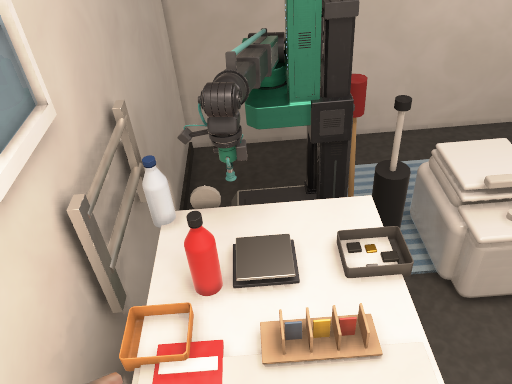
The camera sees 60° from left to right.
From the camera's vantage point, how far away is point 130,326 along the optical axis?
0.974 m

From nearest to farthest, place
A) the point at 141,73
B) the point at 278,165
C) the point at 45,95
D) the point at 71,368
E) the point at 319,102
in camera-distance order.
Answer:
the point at 45,95 < the point at 71,368 < the point at 319,102 < the point at 141,73 < the point at 278,165

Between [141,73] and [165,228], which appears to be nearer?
[165,228]

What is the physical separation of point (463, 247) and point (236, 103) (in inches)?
56.99

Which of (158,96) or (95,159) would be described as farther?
(158,96)

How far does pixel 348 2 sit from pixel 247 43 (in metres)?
0.422

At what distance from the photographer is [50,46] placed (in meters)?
1.076

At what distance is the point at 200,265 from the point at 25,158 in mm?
415

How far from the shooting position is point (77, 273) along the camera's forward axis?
3.692 feet

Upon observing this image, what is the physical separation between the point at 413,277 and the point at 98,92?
5.325 feet

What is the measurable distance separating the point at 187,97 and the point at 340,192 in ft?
4.870

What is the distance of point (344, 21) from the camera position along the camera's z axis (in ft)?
4.598

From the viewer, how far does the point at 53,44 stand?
43.05 inches

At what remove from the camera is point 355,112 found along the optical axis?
6.227ft

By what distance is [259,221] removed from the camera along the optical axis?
4.029ft

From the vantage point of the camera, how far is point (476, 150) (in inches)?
79.54

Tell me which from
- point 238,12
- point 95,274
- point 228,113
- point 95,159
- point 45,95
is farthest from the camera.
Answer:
point 238,12

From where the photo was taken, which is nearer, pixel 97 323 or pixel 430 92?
pixel 97 323

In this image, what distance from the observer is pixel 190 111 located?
297.4 cm

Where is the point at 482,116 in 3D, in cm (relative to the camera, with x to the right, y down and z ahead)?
(159.2, -53.1, 309.1)

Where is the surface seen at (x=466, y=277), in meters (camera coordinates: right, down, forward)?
(0.912, 0.370, 1.905)

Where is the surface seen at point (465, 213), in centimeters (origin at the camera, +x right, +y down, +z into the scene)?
(87.8, 9.0, 184.2)

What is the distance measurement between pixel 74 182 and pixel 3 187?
0.372m
